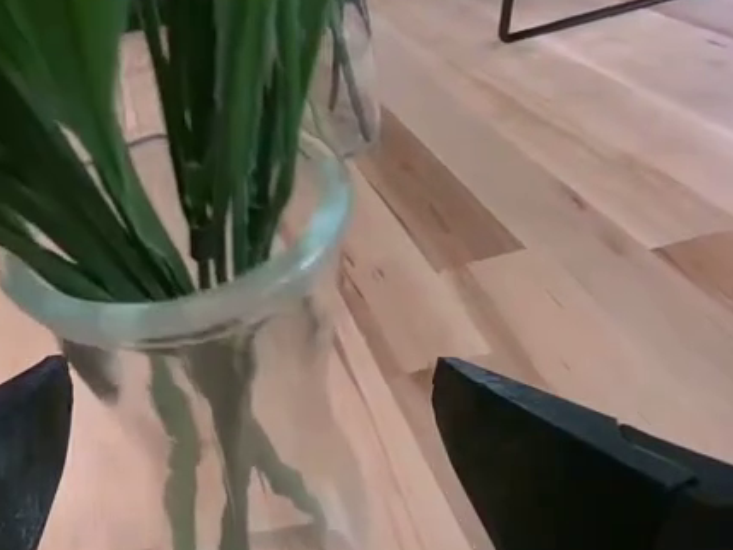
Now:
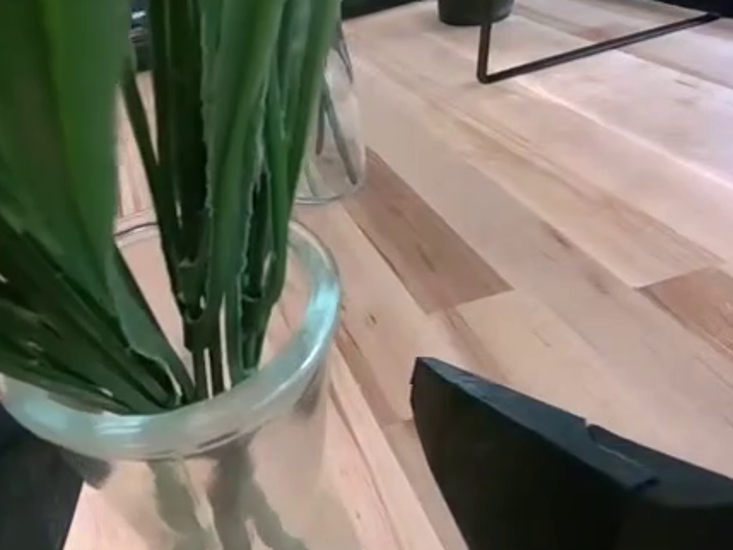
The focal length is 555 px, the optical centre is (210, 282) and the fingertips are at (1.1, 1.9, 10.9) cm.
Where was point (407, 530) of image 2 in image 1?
[407, 476]
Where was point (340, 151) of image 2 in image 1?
[355, 108]
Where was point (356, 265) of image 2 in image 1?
[365, 220]
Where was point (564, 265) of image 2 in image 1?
[579, 225]
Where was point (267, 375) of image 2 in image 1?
[270, 269]
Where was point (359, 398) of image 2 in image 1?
[363, 348]
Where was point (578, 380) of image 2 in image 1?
[591, 341]
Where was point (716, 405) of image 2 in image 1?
out of view
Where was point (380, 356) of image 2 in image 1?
[386, 310]
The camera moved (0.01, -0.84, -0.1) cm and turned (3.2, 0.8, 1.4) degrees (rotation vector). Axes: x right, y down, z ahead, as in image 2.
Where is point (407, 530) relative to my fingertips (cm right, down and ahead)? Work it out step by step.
Same point in image 1: (407, 476)
Lens distortion: small
With the camera's turn undone = (407, 476) rotated by (-3.2, -0.8, -1.4) degrees = (408, 506)
Parallax in y = 506 - 530 = -24 px
Pixels from centre = 506 - 282 = 224 px
Depth = (focal length × move down - pixels from centre × move ahead) / parallax = (555 × (-0.84) - 224 × (-0.1)) / (-24) = (-466.2 - (-22.4)) / (-24) = -443.8 / (-24) = 18.5 cm
Right of the camera = (x - centre x) × depth / focal length = (407 - 210) × 18.5 / 555 = 6.6 cm
Down from the camera = (y - centre y) × depth / focal length = (530 - 282) × 18.5 / 555 = 8.3 cm
From the fingertips = (right, down, depth) - fingertips = (6.6, 8.3, 18.5) - (1.1, 1.9, 10.9) = (5.5, 6.4, 7.6) cm
Would the fingertips close on that exact spot? no
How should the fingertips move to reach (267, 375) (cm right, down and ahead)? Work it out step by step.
Same point in image 1: (270, 269)
Lens distortion: small
With the camera's turn undone = (270, 269) rotated by (-3.2, -0.8, -1.4) degrees = (262, 299)
Parallax in y = 299 - 375 = -76 px
Pixels from centre = 299 - 282 = 17 px
Depth = (focal length × move down - pixels from centre × move ahead) / parallax = (555 × (-0.84) - 17 × (-0.1)) / (-76) = (-466.2 - (-1.7)) / (-76) = -464.5 / (-76) = 6.1 cm
Right of the camera = (x - centre x) × depth / focal length = (267 - 210) × 6.1 / 555 = 0.6 cm
Down from the camera = (y - centre y) × depth / focal length = (375 - 282) × 6.1 / 555 = 1.0 cm
From the fingertips = (right, down, depth) - fingertips = (0.6, 1.0, 6.1) - (1.1, 1.9, 10.9) = (-0.5, -0.9, -4.8) cm
Would the fingertips close on that exact spot? no
